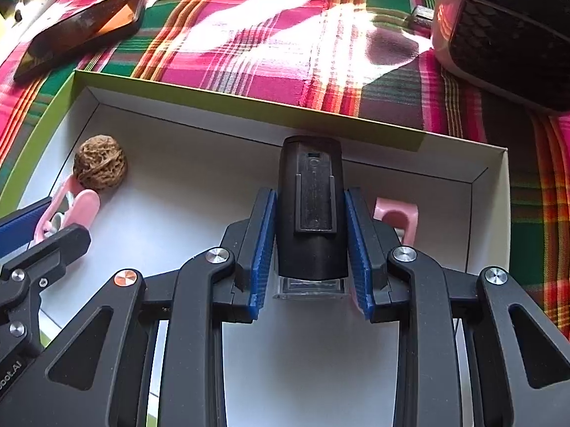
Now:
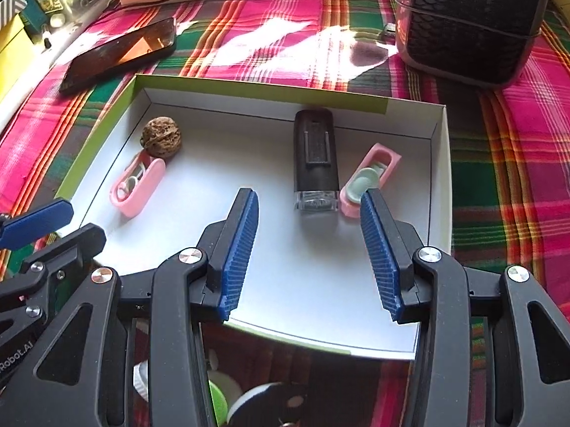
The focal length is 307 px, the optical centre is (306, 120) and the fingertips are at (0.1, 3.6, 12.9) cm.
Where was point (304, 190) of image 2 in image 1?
[291, 276]
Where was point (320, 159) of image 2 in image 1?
[319, 223]
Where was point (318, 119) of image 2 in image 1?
[318, 153]
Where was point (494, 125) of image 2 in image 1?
[549, 168]
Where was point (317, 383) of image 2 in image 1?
out of view
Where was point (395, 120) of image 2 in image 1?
[429, 160]
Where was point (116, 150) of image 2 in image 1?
[59, 162]
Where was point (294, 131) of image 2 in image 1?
[281, 161]
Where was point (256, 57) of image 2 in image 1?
[238, 42]
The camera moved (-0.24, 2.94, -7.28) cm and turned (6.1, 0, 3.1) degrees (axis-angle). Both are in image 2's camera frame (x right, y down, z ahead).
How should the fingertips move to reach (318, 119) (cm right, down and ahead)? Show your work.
In image 1: (318, 153)
Lens distortion: small
Corrected for the turn = (318, 153) rotated by (-6.1, 0, -3.1) degrees = (321, 186)
Disparity in y = 186 - 119 = 67 px
Pixels from centre = 186 - 120 = 66 px
Depth = (focal length * move down - pixels from centre * move ahead) / disparity = (307 * 2.94 - 66 * (-7.28)) / 67 = (902.58 - (-480.48)) / 67 = 1383.06 / 67 = 20.6 cm
Right of the camera = (x - centre x) * depth / focal length = (318 - 306) * 20.6 / 307 = 0.8 cm
Down from the camera = (y - centre y) * depth / focal length = (119 - 120) * 20.6 / 307 = -0.1 cm
Offset = (right, down, depth) - fingertips = (0.8, -0.1, 20.6) - (0.1, 3.6, 12.9) = (0.7, -3.7, 7.7) cm
Between the fingers? no
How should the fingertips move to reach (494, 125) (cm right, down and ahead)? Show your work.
In image 1: (549, 168)
Lens distortion: too large to triangulate
Depth ≈ 20.8 cm
Right of the camera ≈ 14.8 cm
Down from the camera ≈ 0.4 cm
Offset = (right, down, depth) - fingertips = (14.8, 0.4, 20.8) - (0.1, 3.6, 12.9) = (14.7, -3.2, 7.9) cm
Between the fingers? no
